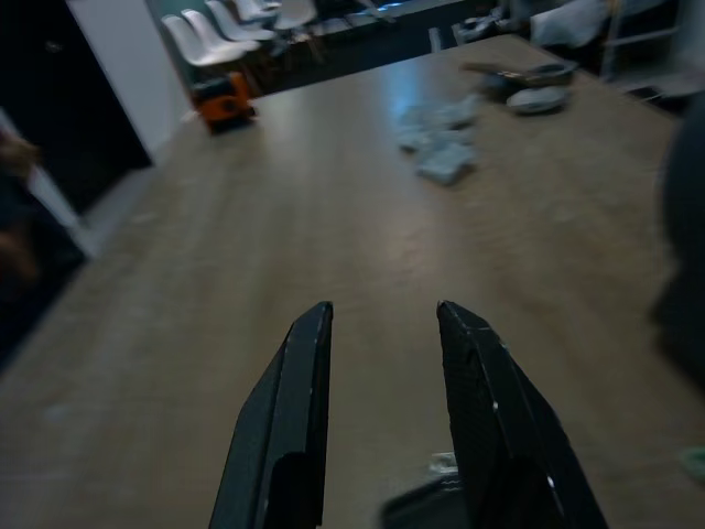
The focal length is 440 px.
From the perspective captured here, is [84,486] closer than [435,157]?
Yes

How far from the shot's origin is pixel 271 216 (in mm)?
493

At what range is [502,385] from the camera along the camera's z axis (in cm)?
7.7

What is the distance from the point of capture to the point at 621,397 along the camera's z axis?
24.3 centimetres

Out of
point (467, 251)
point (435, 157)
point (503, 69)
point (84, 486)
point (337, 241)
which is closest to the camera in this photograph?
point (84, 486)

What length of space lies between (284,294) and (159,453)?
15.1cm

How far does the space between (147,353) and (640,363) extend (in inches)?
13.81

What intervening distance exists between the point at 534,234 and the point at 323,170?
11.09 inches

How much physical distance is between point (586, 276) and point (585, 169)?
15.6 centimetres

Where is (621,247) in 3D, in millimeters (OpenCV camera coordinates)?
(200, -16, 329)

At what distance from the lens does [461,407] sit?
9.1cm

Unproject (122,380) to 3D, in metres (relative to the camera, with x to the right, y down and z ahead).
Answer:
(-0.179, 0.087, 0.344)

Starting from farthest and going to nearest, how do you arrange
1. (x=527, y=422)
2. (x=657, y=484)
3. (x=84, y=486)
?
(x=84, y=486) → (x=657, y=484) → (x=527, y=422)

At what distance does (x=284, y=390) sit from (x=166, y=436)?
0.26m

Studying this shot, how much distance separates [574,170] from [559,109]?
5.99 inches

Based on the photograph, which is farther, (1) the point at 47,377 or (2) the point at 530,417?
(1) the point at 47,377

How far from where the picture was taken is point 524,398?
0.245 feet

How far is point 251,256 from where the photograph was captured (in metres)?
0.44

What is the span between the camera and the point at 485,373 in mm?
80

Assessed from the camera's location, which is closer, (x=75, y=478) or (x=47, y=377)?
(x=75, y=478)

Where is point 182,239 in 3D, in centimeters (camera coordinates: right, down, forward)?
(-19.3, -3.2, 50.3)

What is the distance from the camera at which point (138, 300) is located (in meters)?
0.43

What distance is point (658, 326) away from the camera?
0.827 feet
